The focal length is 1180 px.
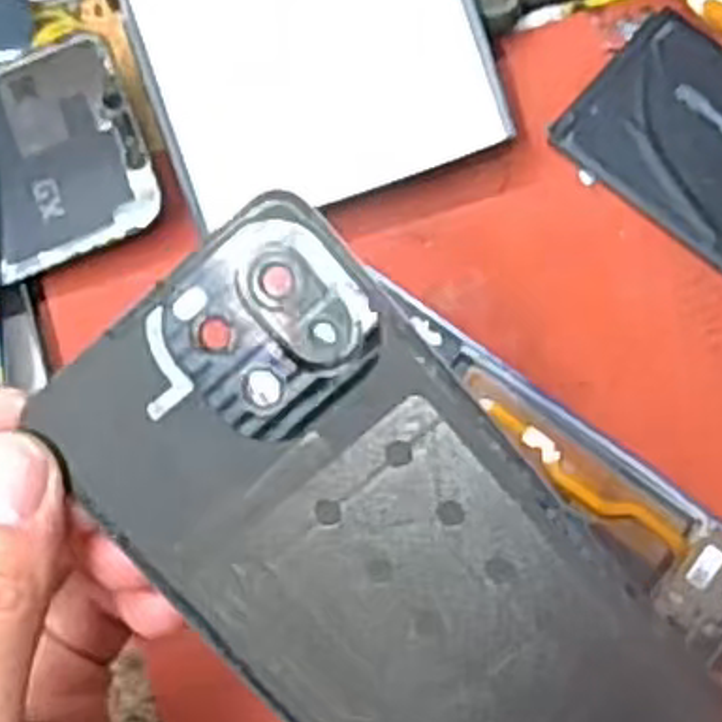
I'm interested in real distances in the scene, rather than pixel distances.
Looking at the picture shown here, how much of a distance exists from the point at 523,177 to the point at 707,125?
0.201 feet

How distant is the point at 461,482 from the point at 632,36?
22.3 cm

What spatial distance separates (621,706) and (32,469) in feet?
0.40

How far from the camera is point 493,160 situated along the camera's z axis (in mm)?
381

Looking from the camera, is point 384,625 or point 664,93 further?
point 664,93

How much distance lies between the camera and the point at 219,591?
0.754 feet

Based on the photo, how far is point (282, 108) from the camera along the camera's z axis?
1.237 feet

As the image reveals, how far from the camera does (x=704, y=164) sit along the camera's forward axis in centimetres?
37.3

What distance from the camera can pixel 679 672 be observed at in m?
0.22

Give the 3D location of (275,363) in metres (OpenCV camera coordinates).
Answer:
(-0.016, 0.001, 0.224)

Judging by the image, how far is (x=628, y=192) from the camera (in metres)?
0.38

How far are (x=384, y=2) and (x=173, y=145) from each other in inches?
3.24

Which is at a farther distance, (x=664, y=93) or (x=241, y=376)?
(x=664, y=93)

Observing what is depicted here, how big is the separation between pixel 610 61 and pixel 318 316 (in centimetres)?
20.7

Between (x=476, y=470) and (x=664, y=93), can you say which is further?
(x=664, y=93)

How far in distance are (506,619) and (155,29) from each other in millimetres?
237

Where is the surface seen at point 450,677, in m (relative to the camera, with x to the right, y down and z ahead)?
(0.018, 0.063, 0.230)

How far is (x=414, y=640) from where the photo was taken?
229 millimetres

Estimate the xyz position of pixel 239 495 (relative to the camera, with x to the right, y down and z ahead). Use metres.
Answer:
(-0.023, 0.026, 0.227)

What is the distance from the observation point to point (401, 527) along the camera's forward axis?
225 mm

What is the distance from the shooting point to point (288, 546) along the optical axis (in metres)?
0.23
